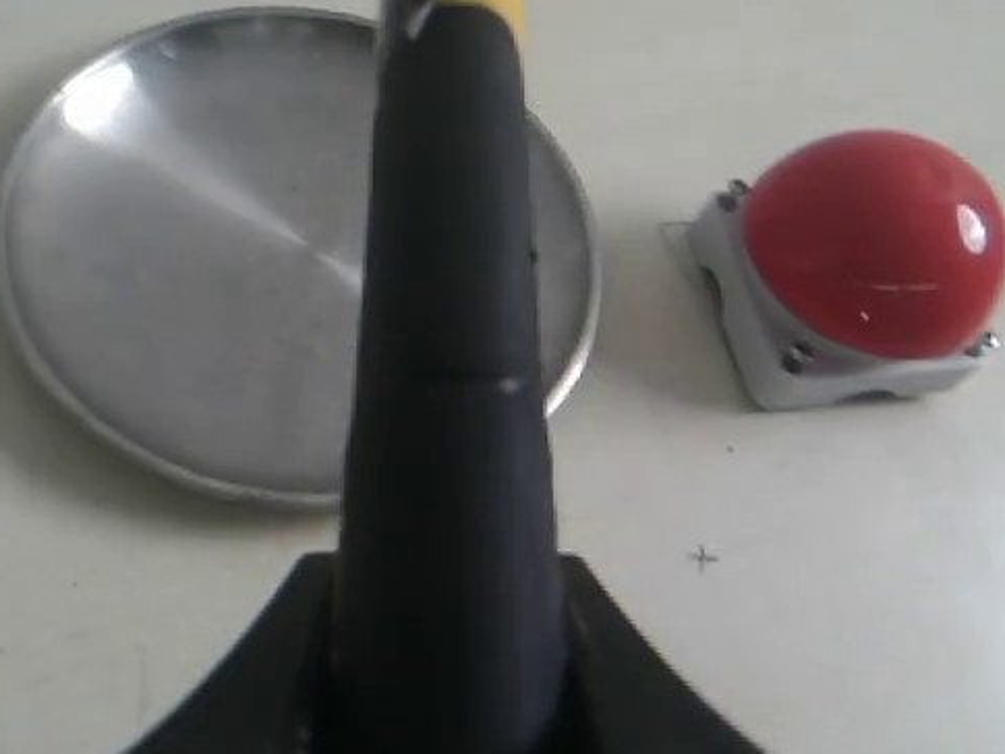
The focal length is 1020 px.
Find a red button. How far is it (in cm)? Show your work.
Location: (877, 233)
Opposite edges: (842, 342), (911, 136)
Span in pixels = √((911 − 842)² + (342 − 136)²) = 217 px
Physical span ≈ 7.4 cm
Depth = focal length × physical span ÷ span in pixels = 1020 × 7.4 ÷ 217 = 34.8 cm
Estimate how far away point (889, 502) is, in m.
0.360
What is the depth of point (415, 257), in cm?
9.7
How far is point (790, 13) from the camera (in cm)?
48.6
